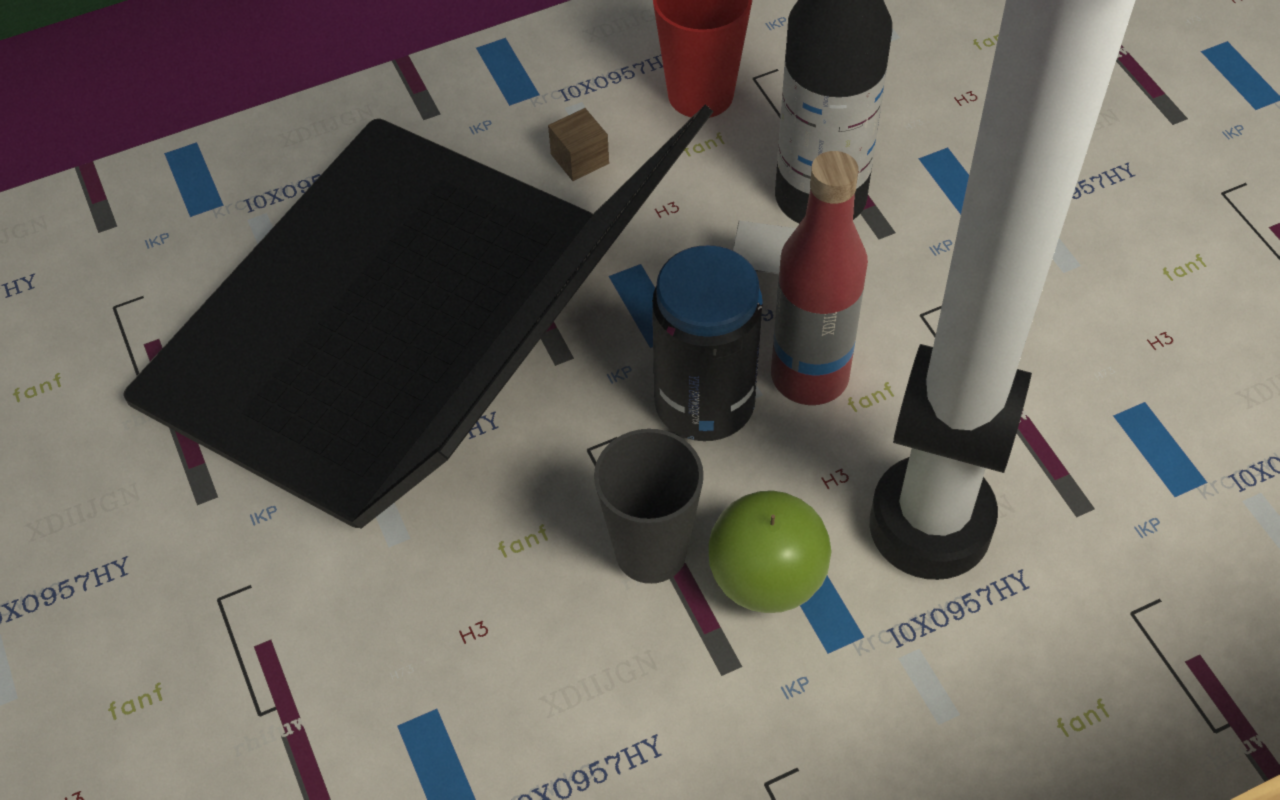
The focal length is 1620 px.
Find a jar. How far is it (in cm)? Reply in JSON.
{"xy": [706, 342], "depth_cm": 108.8}
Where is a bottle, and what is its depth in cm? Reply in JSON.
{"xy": [820, 289], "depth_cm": 109.5}
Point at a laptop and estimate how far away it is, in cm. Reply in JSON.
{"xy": [381, 318], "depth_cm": 124.8}
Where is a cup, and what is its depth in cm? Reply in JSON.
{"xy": [649, 491], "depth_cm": 112.6}
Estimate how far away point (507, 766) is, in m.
1.060
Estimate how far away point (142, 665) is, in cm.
110.5
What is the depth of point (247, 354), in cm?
123.3
